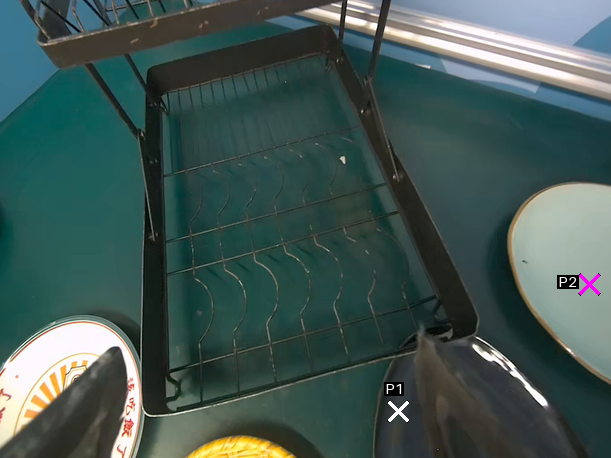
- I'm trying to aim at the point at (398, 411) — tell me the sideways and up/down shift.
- 4.7 inches right, then 7.8 inches down
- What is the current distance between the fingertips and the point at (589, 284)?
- ~15.5 inches
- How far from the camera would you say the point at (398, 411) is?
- ~10.5 inches
